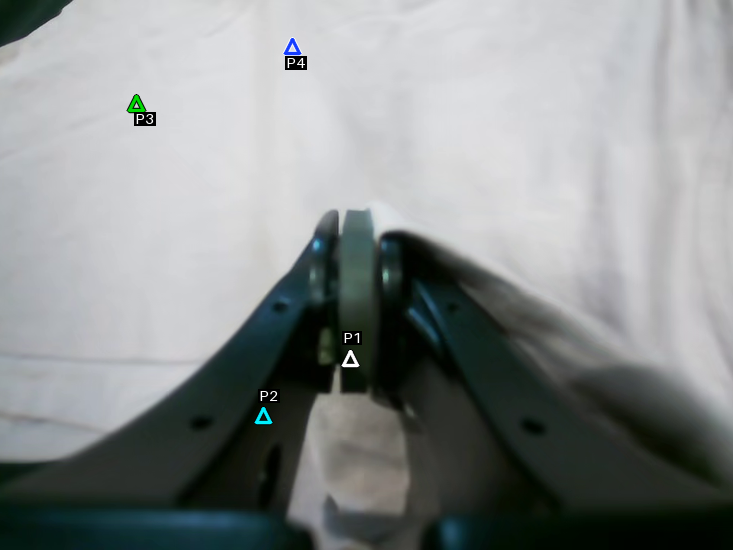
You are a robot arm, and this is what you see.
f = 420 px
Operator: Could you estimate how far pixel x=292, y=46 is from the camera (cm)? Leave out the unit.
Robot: 23.7
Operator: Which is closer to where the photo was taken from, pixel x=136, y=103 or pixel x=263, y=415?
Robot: pixel x=263, y=415
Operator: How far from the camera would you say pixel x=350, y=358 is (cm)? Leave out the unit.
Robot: 9.4
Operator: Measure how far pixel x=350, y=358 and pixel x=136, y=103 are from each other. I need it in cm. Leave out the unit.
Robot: 27.9
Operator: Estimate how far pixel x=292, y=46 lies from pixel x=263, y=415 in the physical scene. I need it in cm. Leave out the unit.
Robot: 23.1
